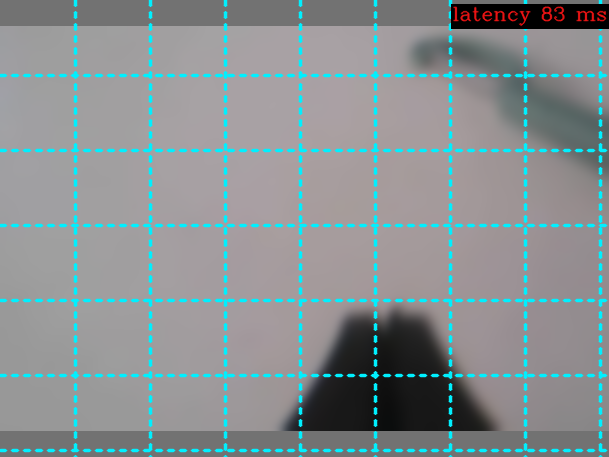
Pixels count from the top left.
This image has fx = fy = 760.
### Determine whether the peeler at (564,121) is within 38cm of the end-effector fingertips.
Yes

